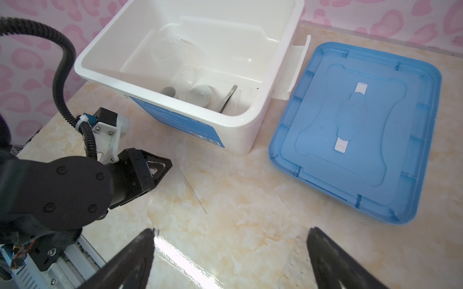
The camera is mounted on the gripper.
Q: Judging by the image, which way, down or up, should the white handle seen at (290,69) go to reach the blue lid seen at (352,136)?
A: Down
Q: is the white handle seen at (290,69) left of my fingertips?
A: No
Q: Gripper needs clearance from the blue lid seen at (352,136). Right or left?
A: Left
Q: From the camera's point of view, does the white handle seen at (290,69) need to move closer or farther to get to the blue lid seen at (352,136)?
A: Farther
